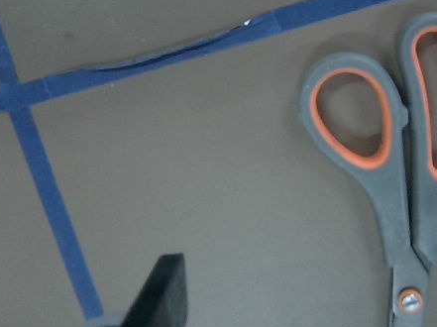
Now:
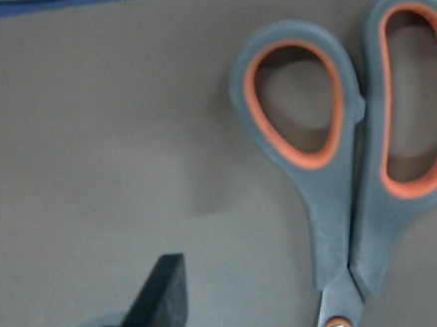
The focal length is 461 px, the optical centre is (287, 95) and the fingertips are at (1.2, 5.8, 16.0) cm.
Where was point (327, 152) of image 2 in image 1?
[382, 153]
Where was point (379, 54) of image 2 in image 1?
[413, 70]
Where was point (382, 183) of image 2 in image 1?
[430, 174]
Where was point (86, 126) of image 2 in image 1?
[189, 155]
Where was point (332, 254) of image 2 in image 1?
[397, 236]
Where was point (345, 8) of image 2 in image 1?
[381, 37]
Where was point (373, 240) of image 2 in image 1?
[428, 220]
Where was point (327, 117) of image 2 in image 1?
[378, 126]
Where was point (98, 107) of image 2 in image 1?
[197, 139]
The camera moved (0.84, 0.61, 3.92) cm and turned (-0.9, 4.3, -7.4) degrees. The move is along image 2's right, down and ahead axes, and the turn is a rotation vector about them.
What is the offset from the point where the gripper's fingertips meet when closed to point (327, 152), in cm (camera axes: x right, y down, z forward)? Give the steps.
In image 1: (382, 153)
Lens distortion: small
Without the rotation = (382, 153) rotated by (0.9, -4.3, 7.4) degrees = (339, 154)
Parallax in x = 339 − 327 = 12 px
Pixels from centre = 339 − 287 = 52 px
Depth = (focal length × move right − pixels from centre × move ahead) / parallax = (461 × 0.84 − 52 × 3.92) / 12 = (387.24 − 203.84) / 12 = 183.4 / 12 = 15.3 cm
Right of the camera = (x − centre x) × depth / focal length = (327 − 287) × 15.3 / 461 = 1.3 cm
Down from the camera = (y − centre y) × depth / focal length = (152 − 95) × 15.3 / 461 = 1.9 cm
From the fingertips = (right, down, depth) − fingertips = (1.3, 1.9, 15.3) − (1.2, 5.8, 16.0) = (0.1, -3.9, -0.7) cm
Would closing now pinch that exact spot? no
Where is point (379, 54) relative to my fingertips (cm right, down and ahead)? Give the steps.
In image 1: (413, 70)
Lens distortion: small
Without the rotation = (413, 70) rotated by (0.9, -4.3, 7.4) degrees = (379, 77)
Parallax in y = 77 − 54 = 23 px
Pixels from centre = 77 − 95 = -18 px
Depth = (focal length × move down − pixels from centre × move ahead) / parallax = (461 × 0.61 − (-18) × 3.92) / 23 = (281.21 − (-70.56)) / 23 = 351.77 / 23 = 15.3 cm
Right of the camera = (x − centre x) × depth / focal length = (379 − 287) × 15.3 / 461 = 3.1 cm
Down from the camera = (y − centre y) × depth / focal length = (54 − 95) × 15.3 / 461 = -1.4 cm
From the fingertips = (right, down, depth) − fingertips = (3.1, -1.4, 15.3) − (1.2, 5.8, 16.0) = (1.9, -7.2, -0.7) cm
Would closing now pinch that exact spot? no
